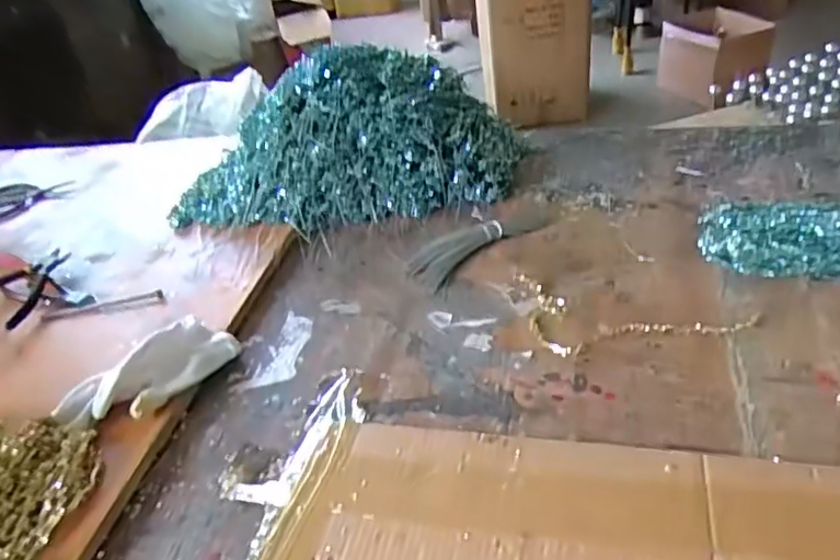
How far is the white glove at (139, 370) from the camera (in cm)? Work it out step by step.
Endpoints: (69, 425), (219, 330)
Physical size ≈ 17.1 cm
Size in pixels = sqrt((219 - 69)^2 + (425 - 330)^2) = 178 px
Focal length ≈ 640 px
Depth = focal length * physical size / size in pixels = 640 * 17.1 / 178 = 61.5 cm
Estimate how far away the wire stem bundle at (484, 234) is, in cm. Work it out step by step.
Endpoints: (416, 279), (535, 206)
Physical size ≈ 16.7 cm
Size in pixels = sqrt((535 - 416)^2 + (279 - 206)^2) = 140 px
Depth = focal length * physical size / size in pixels = 640 * 16.7 / 140 = 76.3 cm
